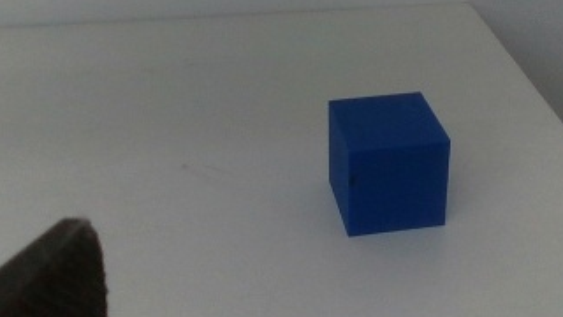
Tool tip moves 40 cm along its heading. Still short of the blue cube afterwards? Reply YES or NO. Answer: NO
How far must the arm move sideways so the gripper is aligned with the blue cube, in centimetres? Answer: right 3.2 cm
